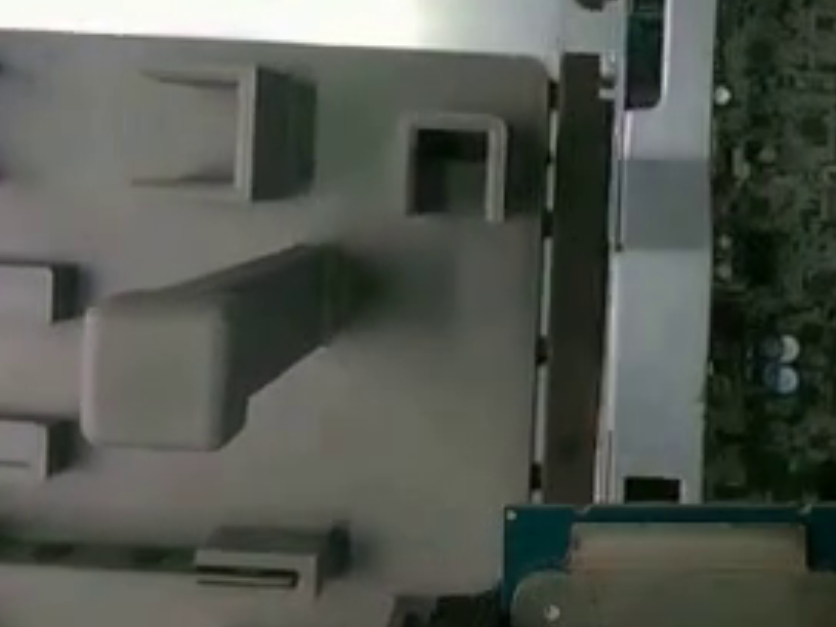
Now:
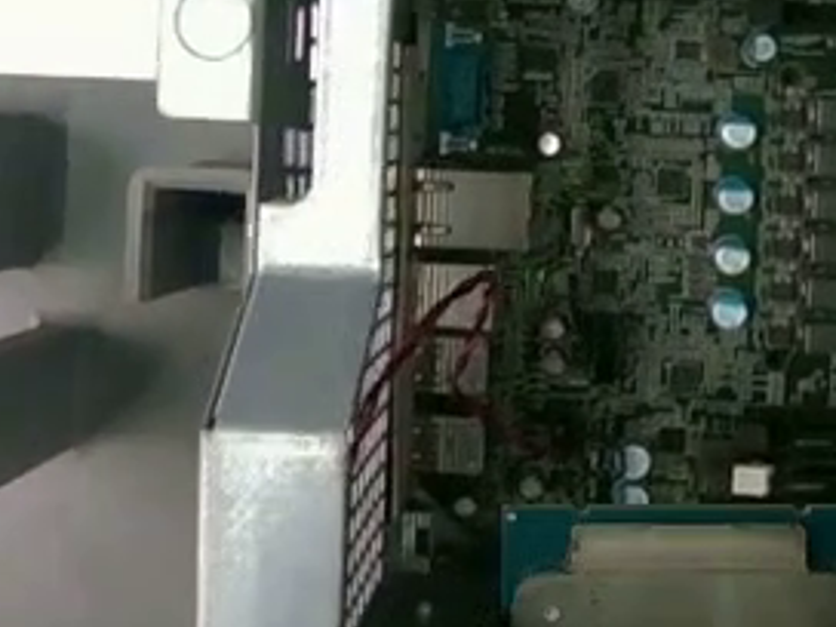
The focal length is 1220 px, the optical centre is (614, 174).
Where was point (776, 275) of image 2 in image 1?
out of view
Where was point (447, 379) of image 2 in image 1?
hidden
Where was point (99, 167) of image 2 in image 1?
[349, 117]
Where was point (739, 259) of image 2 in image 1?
out of view
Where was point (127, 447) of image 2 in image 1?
[364, 344]
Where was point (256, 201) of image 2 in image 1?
[625, 108]
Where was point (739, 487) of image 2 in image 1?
out of view
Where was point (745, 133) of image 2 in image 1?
out of view
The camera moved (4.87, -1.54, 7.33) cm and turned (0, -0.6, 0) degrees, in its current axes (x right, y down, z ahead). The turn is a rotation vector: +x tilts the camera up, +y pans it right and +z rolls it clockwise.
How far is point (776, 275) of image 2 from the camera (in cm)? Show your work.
Same point in image 1: out of view, so can't triangulate
Depth by eye: about 28.6 cm
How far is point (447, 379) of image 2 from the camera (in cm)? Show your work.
Same point in image 1: hidden, so can't triangulate
Depth by eye: about 27.3 cm
